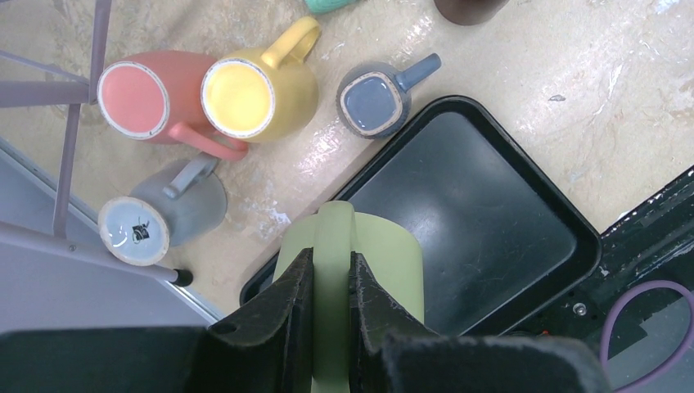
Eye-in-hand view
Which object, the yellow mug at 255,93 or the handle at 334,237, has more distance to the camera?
yellow mug

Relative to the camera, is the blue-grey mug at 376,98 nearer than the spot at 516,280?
Yes.

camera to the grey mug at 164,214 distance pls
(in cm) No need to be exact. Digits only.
31

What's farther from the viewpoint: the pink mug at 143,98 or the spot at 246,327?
pink mug at 143,98

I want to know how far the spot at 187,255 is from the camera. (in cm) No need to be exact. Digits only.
42

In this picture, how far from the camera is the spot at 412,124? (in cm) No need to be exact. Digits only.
33

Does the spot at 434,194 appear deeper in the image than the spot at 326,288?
Yes.

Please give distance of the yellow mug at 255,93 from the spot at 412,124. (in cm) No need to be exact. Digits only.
15

